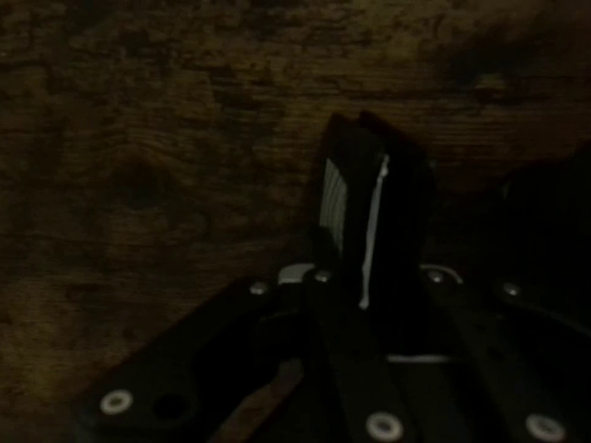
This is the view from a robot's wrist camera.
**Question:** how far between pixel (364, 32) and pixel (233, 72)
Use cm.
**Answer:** 5.8 cm.

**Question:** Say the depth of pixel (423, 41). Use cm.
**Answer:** 18.6 cm.

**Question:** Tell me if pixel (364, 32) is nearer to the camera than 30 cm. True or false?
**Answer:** True.

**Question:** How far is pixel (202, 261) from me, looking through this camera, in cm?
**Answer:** 22.8 cm.

